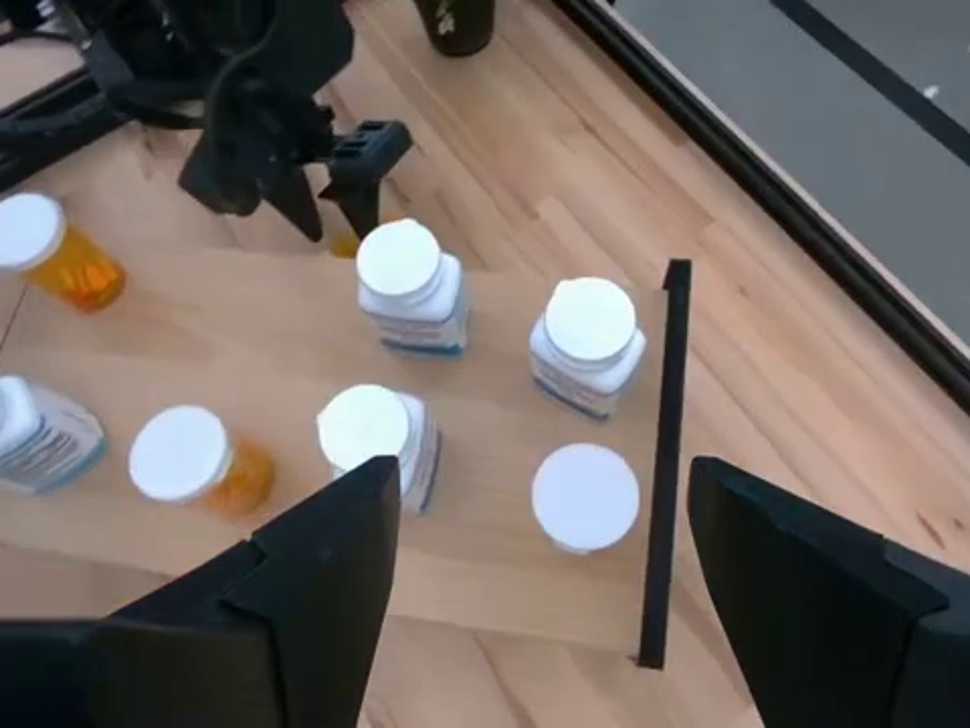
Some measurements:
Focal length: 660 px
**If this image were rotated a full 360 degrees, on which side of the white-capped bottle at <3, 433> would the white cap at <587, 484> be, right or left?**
right

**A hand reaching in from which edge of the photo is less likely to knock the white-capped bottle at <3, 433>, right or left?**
right

